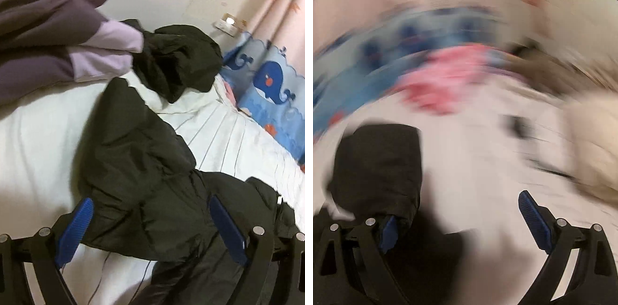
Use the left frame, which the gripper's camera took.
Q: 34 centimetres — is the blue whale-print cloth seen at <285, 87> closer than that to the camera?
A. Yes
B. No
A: B.
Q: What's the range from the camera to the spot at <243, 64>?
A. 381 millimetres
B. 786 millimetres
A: B.
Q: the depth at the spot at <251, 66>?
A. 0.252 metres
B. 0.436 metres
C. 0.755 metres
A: C.
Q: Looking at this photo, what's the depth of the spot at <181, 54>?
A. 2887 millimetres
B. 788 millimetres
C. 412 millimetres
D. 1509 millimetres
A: C.
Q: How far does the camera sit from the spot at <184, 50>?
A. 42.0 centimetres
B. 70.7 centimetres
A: A.
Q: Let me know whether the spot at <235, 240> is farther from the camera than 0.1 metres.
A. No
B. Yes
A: A.
